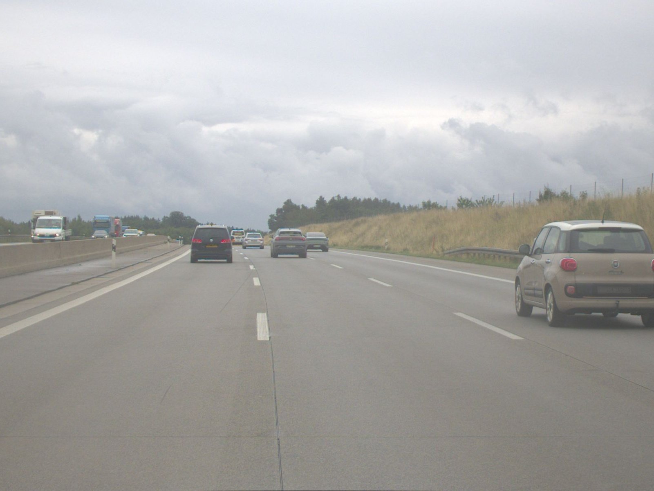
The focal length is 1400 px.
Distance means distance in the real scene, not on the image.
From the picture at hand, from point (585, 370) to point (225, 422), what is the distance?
5798 millimetres

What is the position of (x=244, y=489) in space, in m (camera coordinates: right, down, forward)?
(-0.49, 1.42, 8.23)

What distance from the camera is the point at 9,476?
339 inches

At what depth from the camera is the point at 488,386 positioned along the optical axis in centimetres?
1378

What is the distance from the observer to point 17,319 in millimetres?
23148

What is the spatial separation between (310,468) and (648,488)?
2.10 m

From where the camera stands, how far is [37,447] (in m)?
9.73

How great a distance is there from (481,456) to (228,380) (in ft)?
16.3

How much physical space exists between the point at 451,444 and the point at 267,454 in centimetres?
142

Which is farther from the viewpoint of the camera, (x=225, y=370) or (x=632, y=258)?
(x=632, y=258)

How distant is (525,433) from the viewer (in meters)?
10.6

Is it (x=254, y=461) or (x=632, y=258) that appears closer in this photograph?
(x=254, y=461)

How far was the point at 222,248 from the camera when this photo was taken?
2345 inches

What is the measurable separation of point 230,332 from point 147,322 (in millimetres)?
2492

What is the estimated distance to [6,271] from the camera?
37821mm

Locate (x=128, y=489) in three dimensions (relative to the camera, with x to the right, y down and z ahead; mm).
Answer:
(-1152, 1409, 8139)

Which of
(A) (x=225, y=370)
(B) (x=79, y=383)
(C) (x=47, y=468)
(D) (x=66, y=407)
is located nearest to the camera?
(C) (x=47, y=468)

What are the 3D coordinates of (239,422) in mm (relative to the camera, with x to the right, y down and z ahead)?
(-690, 1391, 11092)

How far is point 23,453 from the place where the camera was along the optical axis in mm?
9478

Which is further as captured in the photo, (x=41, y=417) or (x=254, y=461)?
(x=41, y=417)

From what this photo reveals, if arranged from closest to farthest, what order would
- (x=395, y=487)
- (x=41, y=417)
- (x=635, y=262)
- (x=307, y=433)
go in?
(x=395, y=487)
(x=307, y=433)
(x=41, y=417)
(x=635, y=262)

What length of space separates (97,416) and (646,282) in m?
10.5

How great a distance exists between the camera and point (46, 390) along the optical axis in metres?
13.1
